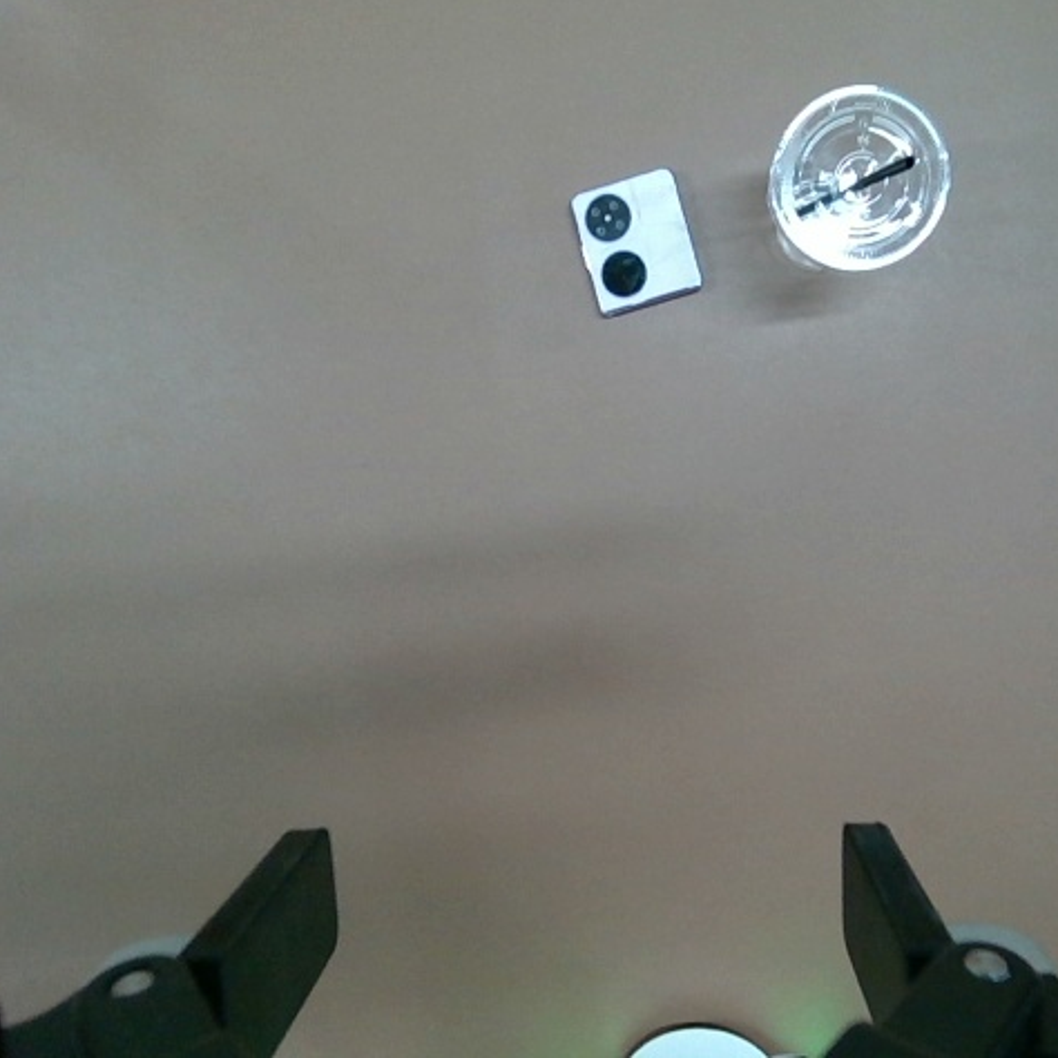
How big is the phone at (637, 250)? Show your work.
Physical size ≈ 8.8 cm
Opposite edges: (618, 181), (653, 303)
Apparent size = √((653 − 618)² + (303 − 181)²) = 127 px
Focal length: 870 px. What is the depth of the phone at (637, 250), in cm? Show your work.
Depth = focal length × physical size ÷ apparent size = 870 × 8.8 ÷ 127 = 60.3 cm
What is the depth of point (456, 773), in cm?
68.8
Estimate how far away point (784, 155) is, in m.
0.47
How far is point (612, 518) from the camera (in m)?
0.65
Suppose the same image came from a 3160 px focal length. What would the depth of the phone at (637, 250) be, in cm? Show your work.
Depth = focal length × physical size ÷ apparent size = 3160 × 8.8 ÷ 127 = 219.0 cm
